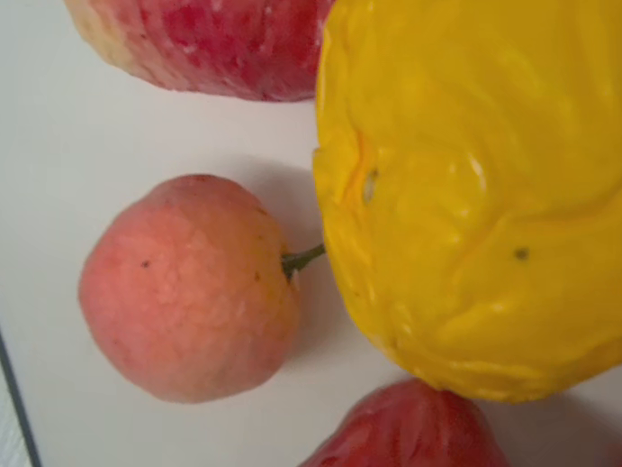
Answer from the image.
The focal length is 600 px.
**Question:** If the image were mistakenly rotated 180 degrees, which side of centre would the peach land on, right or left?
[A] right [B] left
**Answer:** A

**Question:** If the peach were pushed sideways toward the image's middle, would it go right or left?
[A] right [B] left
**Answer:** A

